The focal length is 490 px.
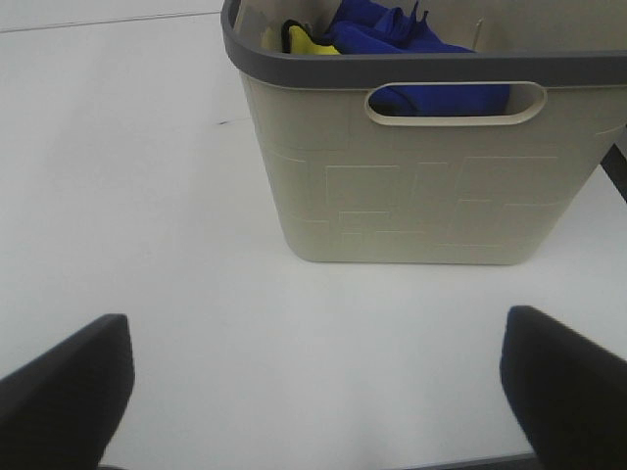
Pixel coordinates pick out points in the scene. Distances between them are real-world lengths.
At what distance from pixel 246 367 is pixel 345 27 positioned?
0.939 ft

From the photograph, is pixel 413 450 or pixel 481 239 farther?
pixel 481 239

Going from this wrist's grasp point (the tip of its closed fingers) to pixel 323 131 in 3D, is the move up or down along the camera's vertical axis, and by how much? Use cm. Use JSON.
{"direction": "up", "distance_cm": 8.3}

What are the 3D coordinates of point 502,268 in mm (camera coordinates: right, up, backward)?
(163, -44, -426)

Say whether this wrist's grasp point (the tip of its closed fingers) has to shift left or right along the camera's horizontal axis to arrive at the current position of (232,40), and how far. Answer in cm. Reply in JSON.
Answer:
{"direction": "left", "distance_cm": 4.5}

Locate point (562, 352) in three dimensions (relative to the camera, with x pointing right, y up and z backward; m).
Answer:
(0.048, -0.026, -0.096)

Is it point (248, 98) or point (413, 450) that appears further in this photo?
point (413, 450)

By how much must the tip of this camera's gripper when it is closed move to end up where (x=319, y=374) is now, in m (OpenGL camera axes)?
(0.004, -0.088, -0.254)

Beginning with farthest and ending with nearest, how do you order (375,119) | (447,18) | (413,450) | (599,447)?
(447,18) → (413,450) → (375,119) → (599,447)

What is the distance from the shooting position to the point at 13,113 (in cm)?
59.0

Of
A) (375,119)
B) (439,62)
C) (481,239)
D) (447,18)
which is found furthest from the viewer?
(447,18)

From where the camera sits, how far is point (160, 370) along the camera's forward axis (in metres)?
0.383

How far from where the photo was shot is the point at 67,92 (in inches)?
24.02

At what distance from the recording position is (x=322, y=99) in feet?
0.890

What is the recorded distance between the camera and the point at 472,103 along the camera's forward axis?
1.512 feet

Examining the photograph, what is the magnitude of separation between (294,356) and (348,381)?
46mm

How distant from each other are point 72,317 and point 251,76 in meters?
0.273

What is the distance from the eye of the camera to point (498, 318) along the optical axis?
397 mm

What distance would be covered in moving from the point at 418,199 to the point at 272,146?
0.109 meters

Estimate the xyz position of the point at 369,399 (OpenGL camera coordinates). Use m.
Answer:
(0.041, -0.134, -0.362)

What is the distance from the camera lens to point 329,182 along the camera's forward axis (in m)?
0.335

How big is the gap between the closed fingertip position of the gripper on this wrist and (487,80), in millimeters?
191

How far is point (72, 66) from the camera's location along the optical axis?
2.118 feet

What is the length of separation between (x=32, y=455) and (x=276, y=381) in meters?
0.306

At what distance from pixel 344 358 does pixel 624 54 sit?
0.880ft

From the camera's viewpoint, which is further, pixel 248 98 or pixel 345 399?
pixel 345 399

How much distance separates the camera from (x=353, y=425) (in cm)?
35.1
